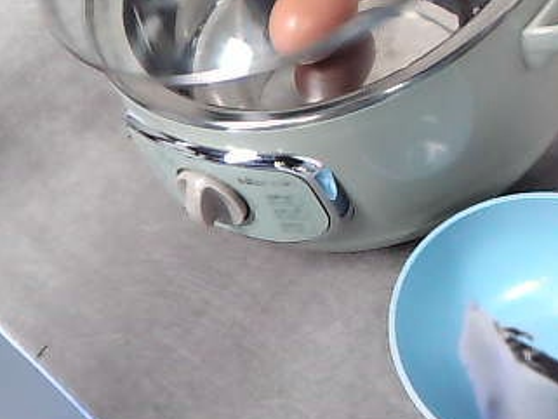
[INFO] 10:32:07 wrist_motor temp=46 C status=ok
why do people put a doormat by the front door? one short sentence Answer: People use a doormat to wipe dirt and water off their shoes before coming inside.
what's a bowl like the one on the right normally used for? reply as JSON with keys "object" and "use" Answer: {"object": "bowl", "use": "holding or mixing food"}
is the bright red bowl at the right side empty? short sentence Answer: The bowl at the right is light blue, not red, and it has something pale and dark in front of or inside it.
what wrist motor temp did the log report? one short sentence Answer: The log reported a wrist motor temperature of 46 C.
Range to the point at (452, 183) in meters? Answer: ~0.369 m
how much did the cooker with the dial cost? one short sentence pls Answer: The photo doesn't show what the cooker cost, so I can't tell.
